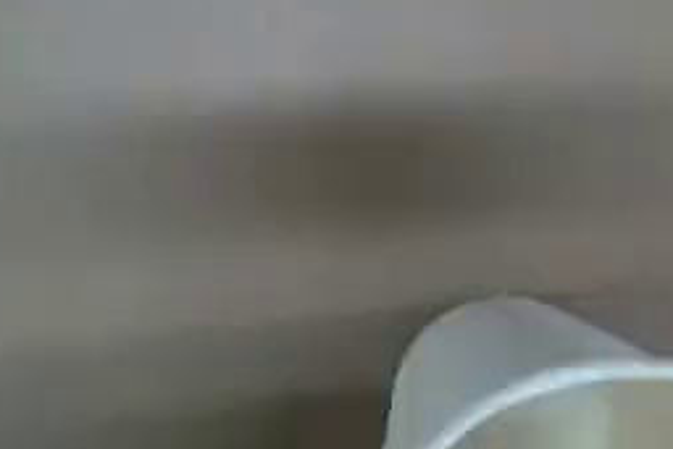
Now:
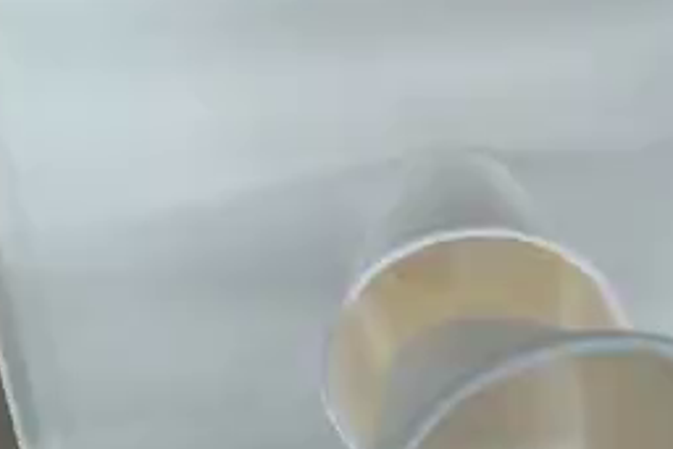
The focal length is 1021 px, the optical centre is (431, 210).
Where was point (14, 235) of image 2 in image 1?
out of view
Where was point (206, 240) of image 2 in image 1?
out of view
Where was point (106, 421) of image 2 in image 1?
out of view
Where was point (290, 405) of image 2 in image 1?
out of view
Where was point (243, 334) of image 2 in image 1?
out of view
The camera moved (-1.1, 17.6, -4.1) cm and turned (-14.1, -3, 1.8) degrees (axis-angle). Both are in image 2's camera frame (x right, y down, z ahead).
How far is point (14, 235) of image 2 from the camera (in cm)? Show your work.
In image 1: out of view, so can't triangulate
Estimated depth ≈ 34.9 cm
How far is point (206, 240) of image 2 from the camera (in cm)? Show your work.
In image 1: out of view, so can't triangulate
Estimated depth ≈ 35.3 cm
